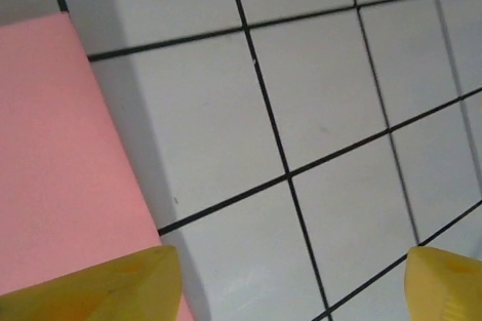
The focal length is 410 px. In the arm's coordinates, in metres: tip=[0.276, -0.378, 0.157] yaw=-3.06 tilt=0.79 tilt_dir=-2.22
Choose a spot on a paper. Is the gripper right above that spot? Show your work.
Paper: at (31, 179)
Where the gripper would land: (135, 204)
Gap right in the picture ~ -0.048 m
Gap up in the picture ~ 0.014 m
Picture right, in the arm's axes = (cos(yaw), sin(yaw)) = (cos(-3.06), sin(-3.06)) = (-0.997, -0.082)
Picture up, in the arm's axes = (-sin(yaw), cos(yaw)) = (0.082, -0.997)
Move = gap right * picture right + gap up * picture up = -0.048 * (-0.997, -0.082) + 0.014 * (0.082, -0.997) = (0.049, -0.010) m
Goal = tip + move = (0.276, -0.378) + (0.049, -0.010) = (0.325, -0.388) m
Distance to move = sqrt(0.049**2 + (-0.010)**2) = 0.050 m
Lined up (within 0.02 m)? 0.050 >= 0.02, so no
